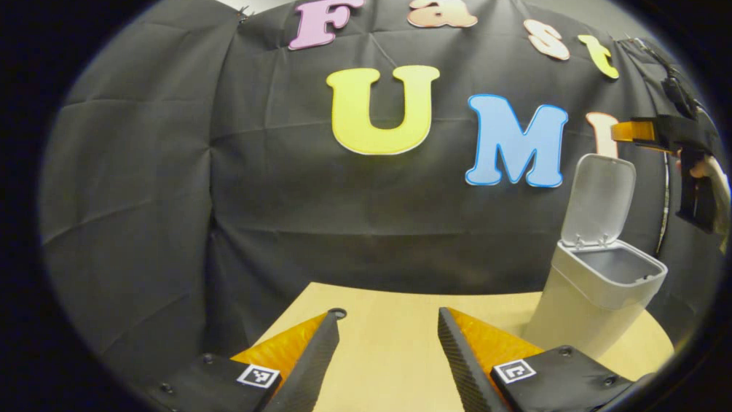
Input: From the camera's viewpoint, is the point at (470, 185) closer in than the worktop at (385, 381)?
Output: no
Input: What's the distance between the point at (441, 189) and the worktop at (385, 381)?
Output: 527 mm
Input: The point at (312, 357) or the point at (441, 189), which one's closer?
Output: the point at (312, 357)
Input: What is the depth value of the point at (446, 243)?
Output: 624 mm
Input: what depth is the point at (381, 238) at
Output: 658 mm
